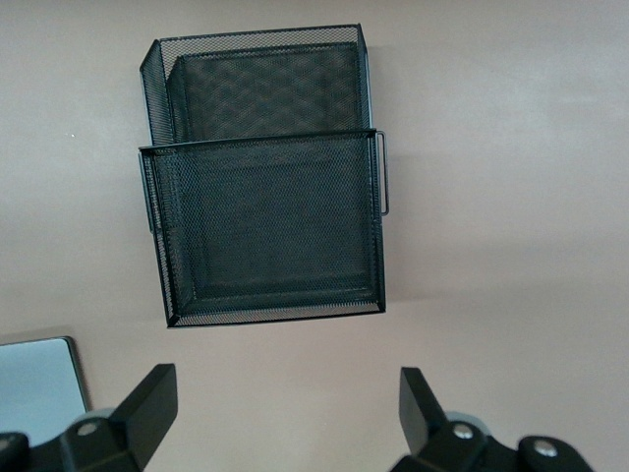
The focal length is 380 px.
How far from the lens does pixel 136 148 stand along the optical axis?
54.0 cm

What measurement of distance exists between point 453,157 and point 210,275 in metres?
0.39

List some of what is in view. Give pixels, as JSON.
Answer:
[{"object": "black mesh basket", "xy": [265, 177]}]

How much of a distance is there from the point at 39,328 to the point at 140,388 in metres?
0.59

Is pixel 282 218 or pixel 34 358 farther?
pixel 34 358

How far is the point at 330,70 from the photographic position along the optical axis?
20.56 inches

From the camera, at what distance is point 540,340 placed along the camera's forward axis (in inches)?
23.25

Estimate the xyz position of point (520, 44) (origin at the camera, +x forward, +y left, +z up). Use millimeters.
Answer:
(519, -280, 266)

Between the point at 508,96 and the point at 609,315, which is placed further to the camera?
the point at 609,315

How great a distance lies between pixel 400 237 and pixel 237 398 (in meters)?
0.36

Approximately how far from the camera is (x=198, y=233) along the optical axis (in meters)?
0.53

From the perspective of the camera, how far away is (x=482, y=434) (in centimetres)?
10.5

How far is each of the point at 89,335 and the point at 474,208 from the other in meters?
0.62

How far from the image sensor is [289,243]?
0.55 meters

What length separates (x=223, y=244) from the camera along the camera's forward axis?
546 mm

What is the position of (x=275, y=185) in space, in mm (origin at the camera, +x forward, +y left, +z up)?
(532, 58, 73)

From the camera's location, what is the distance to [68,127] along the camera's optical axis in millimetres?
535
